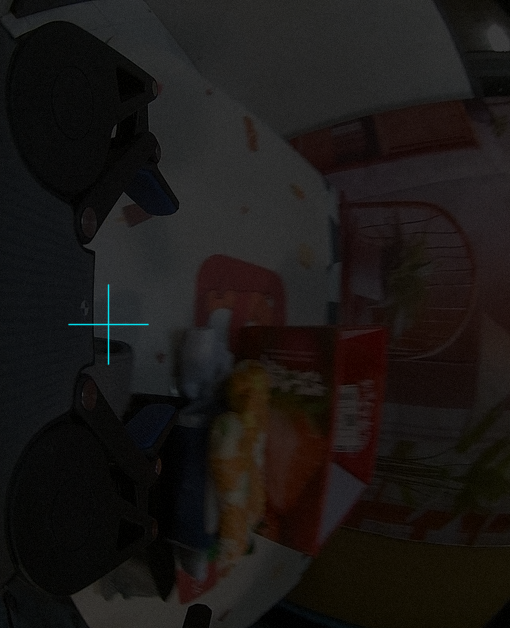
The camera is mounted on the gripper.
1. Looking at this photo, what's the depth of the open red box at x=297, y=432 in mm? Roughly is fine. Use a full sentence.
The camera sees the open red box at x=297, y=432 at a depth of 286 millimeters.
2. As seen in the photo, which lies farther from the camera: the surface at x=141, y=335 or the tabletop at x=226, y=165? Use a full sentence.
Given the surface at x=141, y=335 and the tabletop at x=226, y=165, the farther one from the lens is the tabletop at x=226, y=165.
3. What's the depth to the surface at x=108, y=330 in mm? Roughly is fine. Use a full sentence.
The surface at x=108, y=330 sits 227 millimeters from the camera.
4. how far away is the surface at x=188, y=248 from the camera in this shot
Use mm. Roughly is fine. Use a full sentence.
The distance between the lens and the surface at x=188, y=248 is 294 millimeters.
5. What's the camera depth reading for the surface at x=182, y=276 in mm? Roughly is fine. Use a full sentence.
From the lens, the surface at x=182, y=276 is about 289 millimeters away.
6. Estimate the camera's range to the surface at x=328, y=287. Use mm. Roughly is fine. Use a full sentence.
Seen from the camera, the surface at x=328, y=287 lies at a depth of 544 millimeters.
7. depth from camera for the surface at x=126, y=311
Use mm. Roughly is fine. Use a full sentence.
The z-distance from the camera to the surface at x=126, y=311 is 240 millimeters.
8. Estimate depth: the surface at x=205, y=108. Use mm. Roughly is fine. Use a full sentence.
From where the picture was taken, the surface at x=205, y=108 is about 310 millimeters away.
